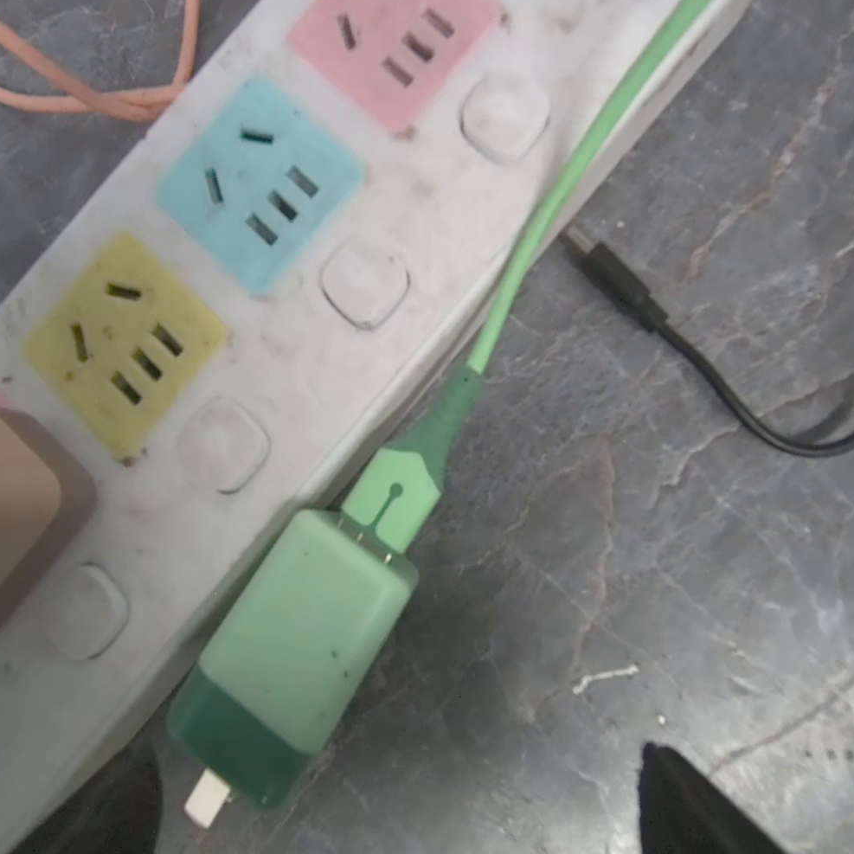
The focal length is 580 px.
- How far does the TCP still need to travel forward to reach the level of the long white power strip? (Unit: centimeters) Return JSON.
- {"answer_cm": 5.4}
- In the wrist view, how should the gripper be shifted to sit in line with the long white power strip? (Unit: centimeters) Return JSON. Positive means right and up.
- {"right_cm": -1.1, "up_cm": 6.0}
